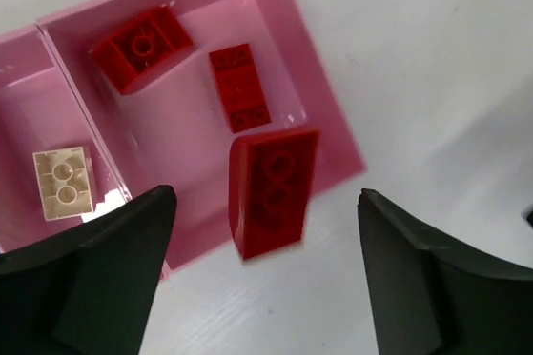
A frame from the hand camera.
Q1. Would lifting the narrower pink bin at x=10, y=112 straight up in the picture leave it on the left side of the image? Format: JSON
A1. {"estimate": "yes"}

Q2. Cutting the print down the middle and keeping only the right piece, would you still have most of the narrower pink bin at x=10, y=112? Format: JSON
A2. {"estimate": "no"}

